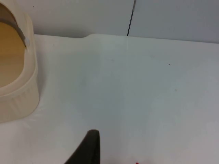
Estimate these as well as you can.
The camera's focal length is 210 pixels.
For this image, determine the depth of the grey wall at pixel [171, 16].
63.4cm

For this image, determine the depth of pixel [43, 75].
58.3cm

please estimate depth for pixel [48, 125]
49.8cm

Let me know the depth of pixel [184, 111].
55.2cm

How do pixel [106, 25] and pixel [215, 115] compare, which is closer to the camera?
pixel [215, 115]

